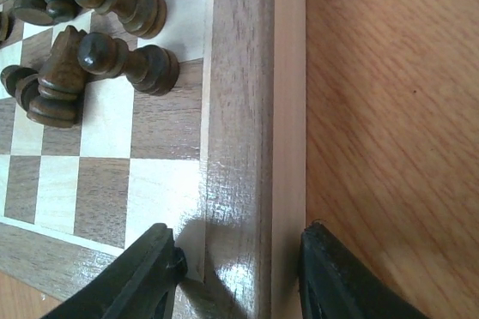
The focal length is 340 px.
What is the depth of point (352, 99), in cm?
9.7
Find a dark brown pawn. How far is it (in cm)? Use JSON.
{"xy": [141, 9], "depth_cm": 10.3}
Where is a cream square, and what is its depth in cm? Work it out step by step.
Pixel: (57, 191)
Edge pixels: (53, 229), (60, 156)
Span in pixels = √((60 - 53)² + (229 - 156)²) = 73 px
True span ≈ 2.9 cm
Depth = focal length × true span / span in pixels = 340 × 2.9 / 73 = 13.5 cm
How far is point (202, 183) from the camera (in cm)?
9.3
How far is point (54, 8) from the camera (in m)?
0.14
